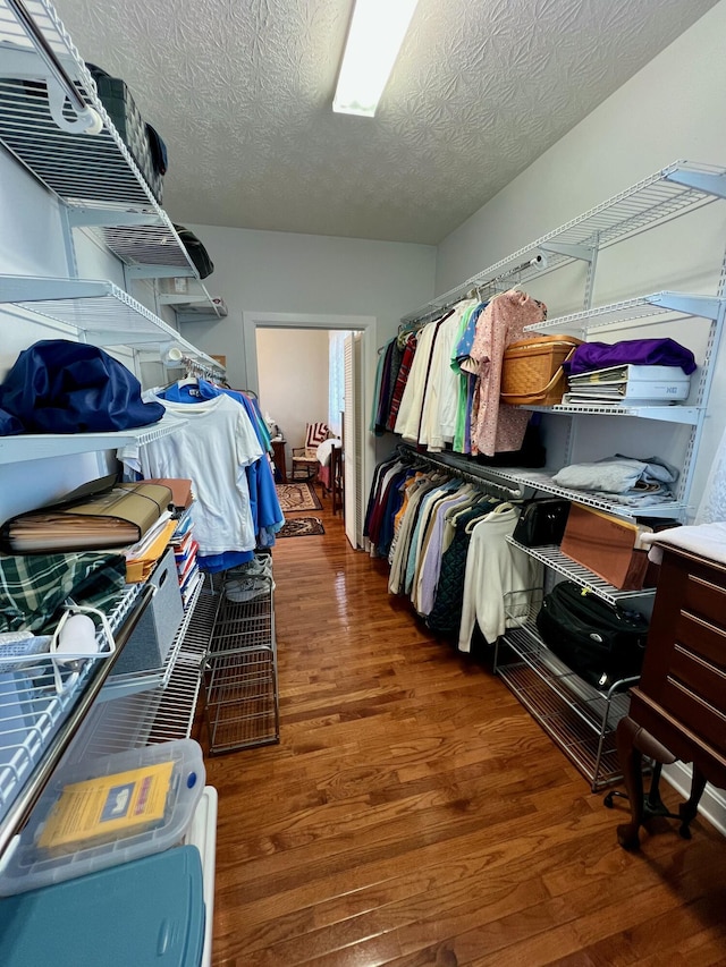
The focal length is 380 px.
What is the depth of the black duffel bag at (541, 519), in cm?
175.4
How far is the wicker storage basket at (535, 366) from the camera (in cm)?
157.5
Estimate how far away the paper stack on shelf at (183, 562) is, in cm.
130.3
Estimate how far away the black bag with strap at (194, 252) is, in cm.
178.1
